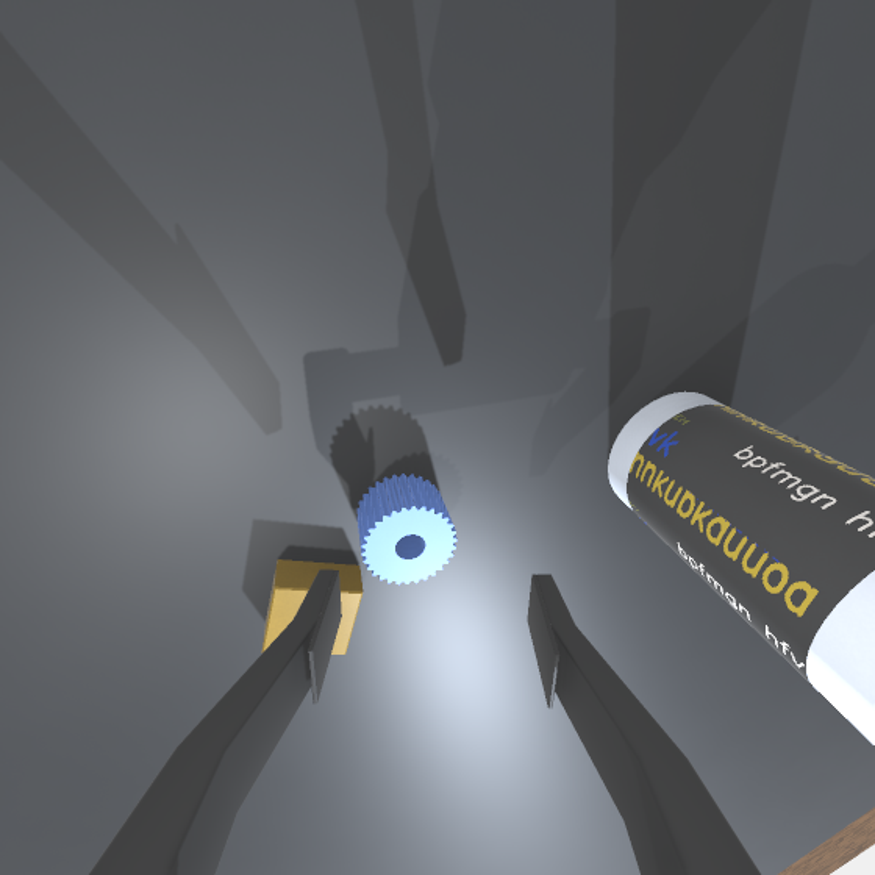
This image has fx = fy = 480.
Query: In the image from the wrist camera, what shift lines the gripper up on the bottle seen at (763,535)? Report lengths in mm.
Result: right 98, up 29
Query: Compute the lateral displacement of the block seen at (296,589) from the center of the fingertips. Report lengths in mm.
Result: left 54
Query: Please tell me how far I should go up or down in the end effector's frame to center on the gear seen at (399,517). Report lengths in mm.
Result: up 18
